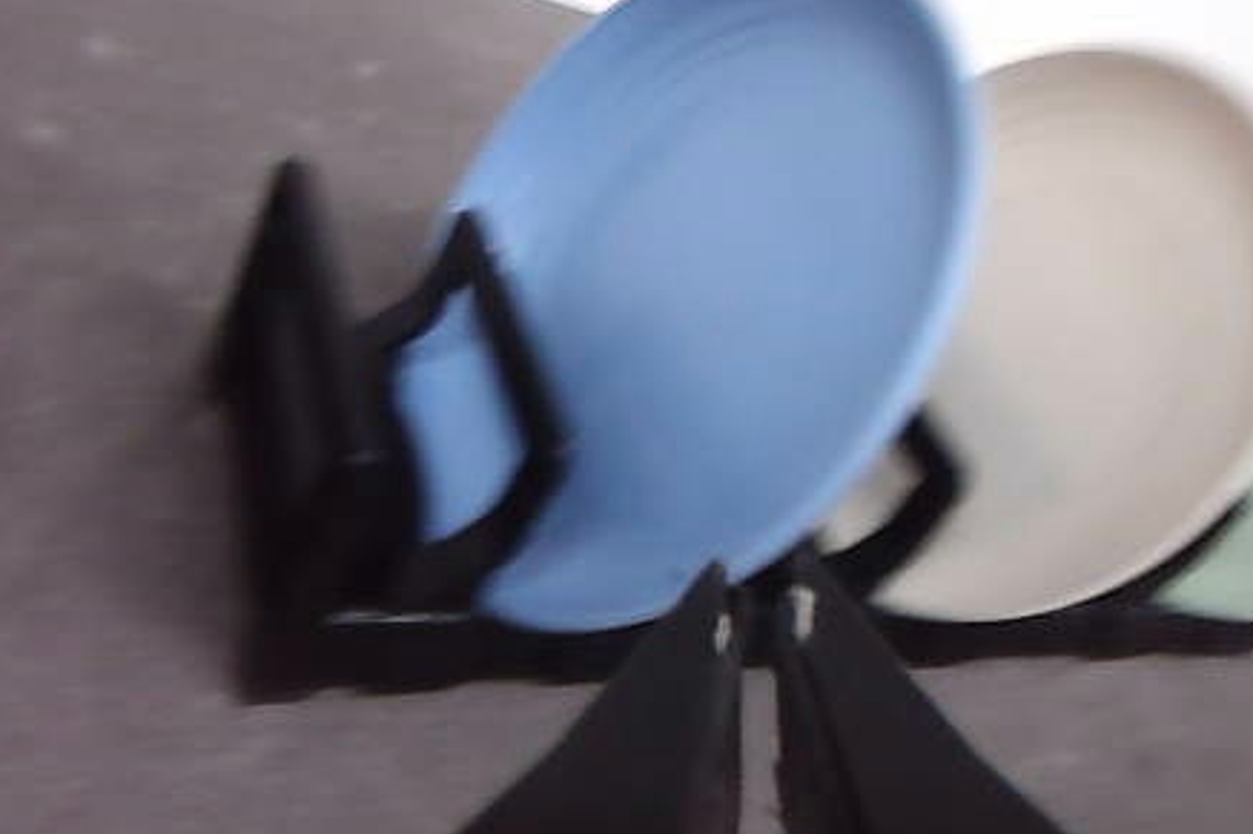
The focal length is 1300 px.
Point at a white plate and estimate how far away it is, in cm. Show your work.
Location: (1139, 331)
Edges: (1068, 603), (1180, 64)
Size in the image = √((1180 - 1068)² + (603 - 64)²) = 551 px
Actual size ≈ 18.3 cm
Distance from the camera = focal length · actual size / size in the image = 1300 · 18.3 / 551 = 43.2 cm
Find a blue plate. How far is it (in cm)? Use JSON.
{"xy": [726, 202], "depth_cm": 37.9}
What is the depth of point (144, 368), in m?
0.38
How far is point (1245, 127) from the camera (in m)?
0.42
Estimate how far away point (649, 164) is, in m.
0.41
